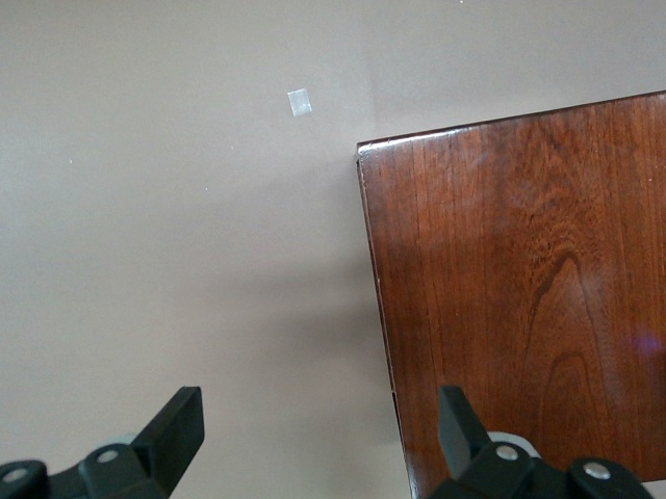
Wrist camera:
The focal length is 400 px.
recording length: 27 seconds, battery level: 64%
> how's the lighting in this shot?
it's fairly soft, with some shine on the wood's edge and blurry shadows on the pale surface.
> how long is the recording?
the recording is 27 seconds long.
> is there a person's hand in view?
no, there's no hand in view, just the black gripper parts.
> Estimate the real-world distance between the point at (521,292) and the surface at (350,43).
35.6 cm.
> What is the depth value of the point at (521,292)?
33.2 cm.
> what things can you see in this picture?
there's a glossy reddish-brown wooden panel or tabletop, a small pale square on a plain greyish surface, and two black gripper fingers.
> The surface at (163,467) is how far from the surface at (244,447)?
52.8 cm.
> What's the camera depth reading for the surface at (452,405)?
13.2 cm.
